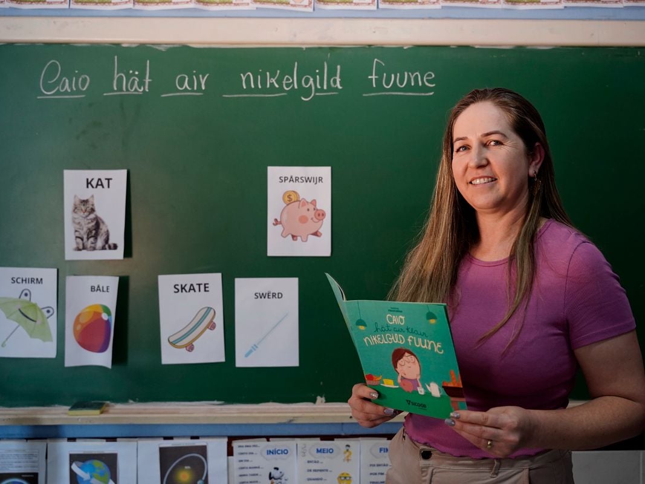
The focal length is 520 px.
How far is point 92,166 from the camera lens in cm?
174

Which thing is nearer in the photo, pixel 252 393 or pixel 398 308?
pixel 398 308

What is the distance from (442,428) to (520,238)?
403 mm

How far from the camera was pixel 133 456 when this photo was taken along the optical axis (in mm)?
1770

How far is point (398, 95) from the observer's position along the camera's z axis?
1.72 m

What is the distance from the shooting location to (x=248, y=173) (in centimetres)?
173

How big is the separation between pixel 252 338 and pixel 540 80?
4.20 ft

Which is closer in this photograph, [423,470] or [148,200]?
[423,470]

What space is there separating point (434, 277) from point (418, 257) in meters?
0.10

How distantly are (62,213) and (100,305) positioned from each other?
0.33 meters

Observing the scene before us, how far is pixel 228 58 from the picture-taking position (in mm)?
1728

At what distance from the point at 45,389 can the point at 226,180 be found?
0.92 meters

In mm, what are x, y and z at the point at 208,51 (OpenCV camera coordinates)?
(-376, -630, 1728)

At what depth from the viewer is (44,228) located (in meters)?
1.75

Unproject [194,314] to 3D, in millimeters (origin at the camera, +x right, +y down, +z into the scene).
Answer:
(-422, 239, 1730)

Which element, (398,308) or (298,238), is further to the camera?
(298,238)

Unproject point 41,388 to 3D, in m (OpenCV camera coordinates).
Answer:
(-0.93, 0.48, 1.75)

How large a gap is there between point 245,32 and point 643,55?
1.31 m

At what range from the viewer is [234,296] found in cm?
173

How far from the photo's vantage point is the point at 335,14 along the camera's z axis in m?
1.71

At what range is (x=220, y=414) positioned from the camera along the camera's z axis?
1700 mm
